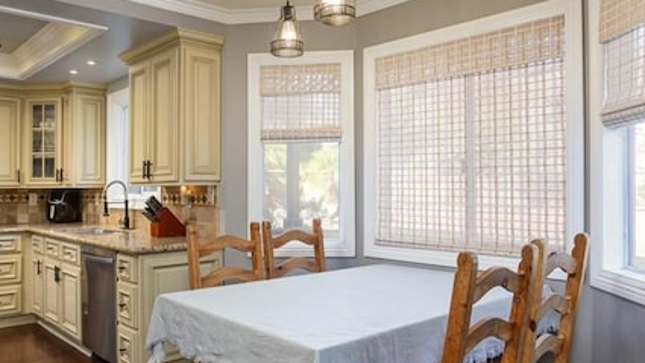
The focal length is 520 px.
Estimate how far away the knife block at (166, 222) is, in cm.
383.0
